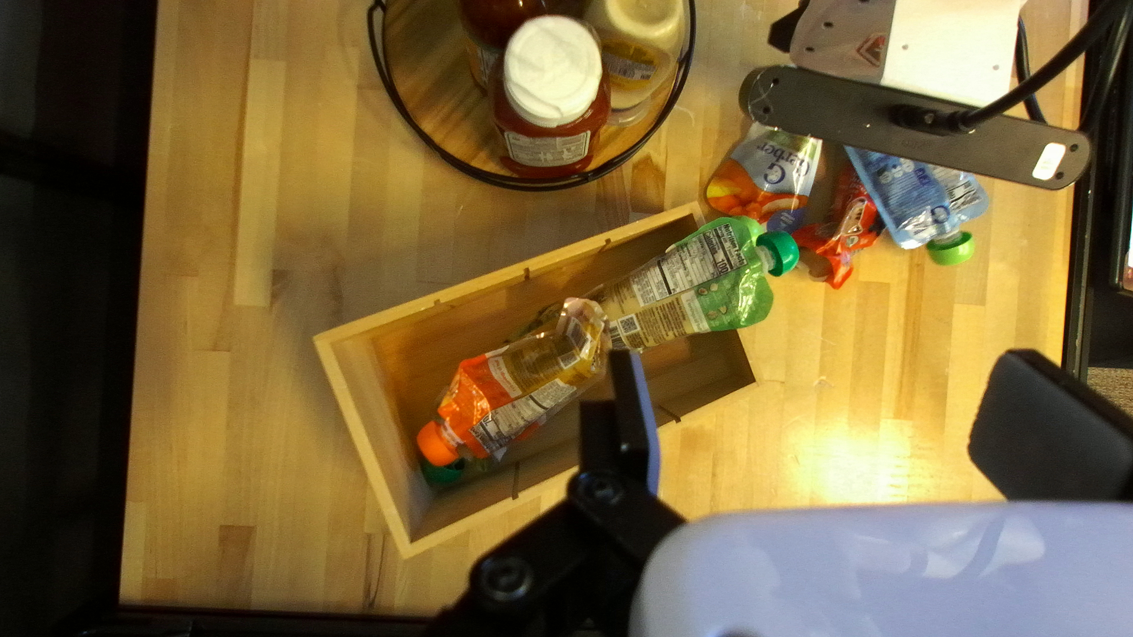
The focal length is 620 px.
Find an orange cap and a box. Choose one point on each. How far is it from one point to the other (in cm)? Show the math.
Orange cap: at (438, 452), depth: about 42.8 cm
Box: at (391, 354), depth: about 48.5 cm
Gap across the image: about 8.1 cm
Depth gap = 48.5 - 42.8 = 5.7 cm
Straight-line distance = sqrt(gap across the image^2 + depth gap^2) = sqrt(8.1^2 + 5.7^2) = 9.9 cm
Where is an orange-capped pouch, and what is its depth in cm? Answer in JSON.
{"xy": [828, 239], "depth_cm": 48.6}
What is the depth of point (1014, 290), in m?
0.527
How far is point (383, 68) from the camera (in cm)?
46.0
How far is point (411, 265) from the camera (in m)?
0.498
